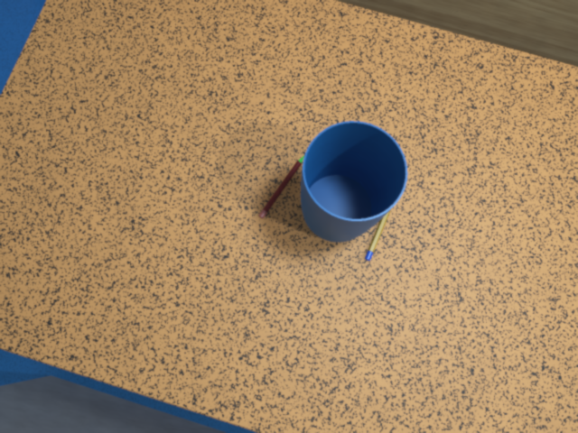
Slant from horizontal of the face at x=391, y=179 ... 89°
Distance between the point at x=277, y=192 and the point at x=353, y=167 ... 12.5 cm
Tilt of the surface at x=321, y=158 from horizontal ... 88°
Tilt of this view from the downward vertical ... 13°
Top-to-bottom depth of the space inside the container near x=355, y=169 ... 18.7 cm
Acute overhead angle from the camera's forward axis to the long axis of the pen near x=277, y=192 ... 30°
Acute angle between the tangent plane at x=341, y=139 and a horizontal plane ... 89°
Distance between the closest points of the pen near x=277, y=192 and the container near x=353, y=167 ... 3.0 cm
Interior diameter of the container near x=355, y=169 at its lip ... 12.3 cm
